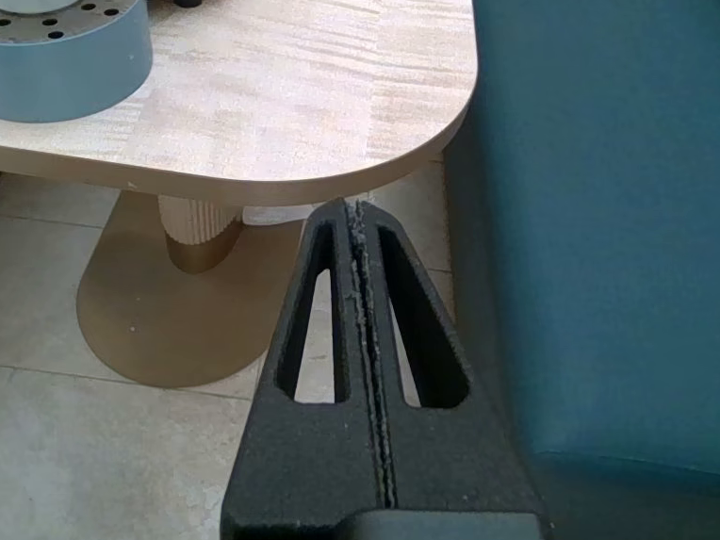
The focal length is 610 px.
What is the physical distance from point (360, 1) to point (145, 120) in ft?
0.632

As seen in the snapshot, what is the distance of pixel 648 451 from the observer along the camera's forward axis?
591mm

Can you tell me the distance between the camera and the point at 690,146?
2.812 feet

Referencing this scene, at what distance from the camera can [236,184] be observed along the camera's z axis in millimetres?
316

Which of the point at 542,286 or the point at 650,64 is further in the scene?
the point at 650,64

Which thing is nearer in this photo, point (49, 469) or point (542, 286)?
point (542, 286)

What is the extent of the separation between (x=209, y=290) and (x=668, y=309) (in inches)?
30.13

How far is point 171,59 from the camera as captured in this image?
1.205 ft

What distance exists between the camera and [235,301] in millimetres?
1134

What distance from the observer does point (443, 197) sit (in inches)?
54.25

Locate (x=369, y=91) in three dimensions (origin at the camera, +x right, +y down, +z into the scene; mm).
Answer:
(4, -108, 367)

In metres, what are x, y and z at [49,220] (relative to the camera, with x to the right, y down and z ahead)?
(-0.641, -0.102, 1.173)

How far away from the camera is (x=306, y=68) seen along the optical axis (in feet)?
1.230

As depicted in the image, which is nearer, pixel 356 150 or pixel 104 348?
pixel 356 150

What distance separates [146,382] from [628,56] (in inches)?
37.16

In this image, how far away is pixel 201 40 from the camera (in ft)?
1.259

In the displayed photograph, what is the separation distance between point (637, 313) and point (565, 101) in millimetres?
358
